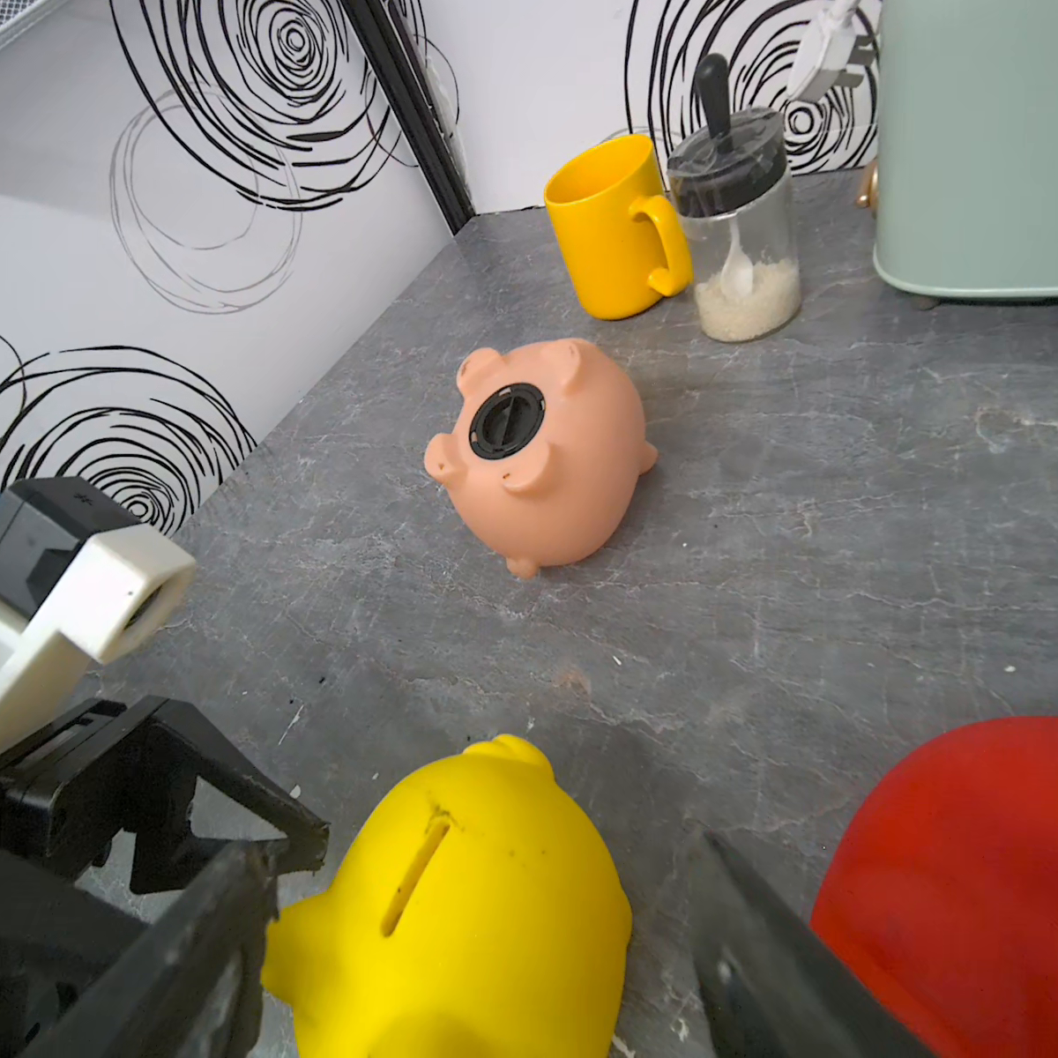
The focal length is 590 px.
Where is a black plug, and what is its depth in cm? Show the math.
Position in the image: (506, 416)
Edges: (479, 457), (535, 387)
Size in the image = √((535 - 479)² + (457 - 387)²) = 90 px
Actual size ≈ 4.4 cm
Depth = focal length · actual size / size in the image = 590 · 4.4 / 90 = 28.8 cm
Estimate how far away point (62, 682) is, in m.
0.171
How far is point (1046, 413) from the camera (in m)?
0.272
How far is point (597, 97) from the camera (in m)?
0.603
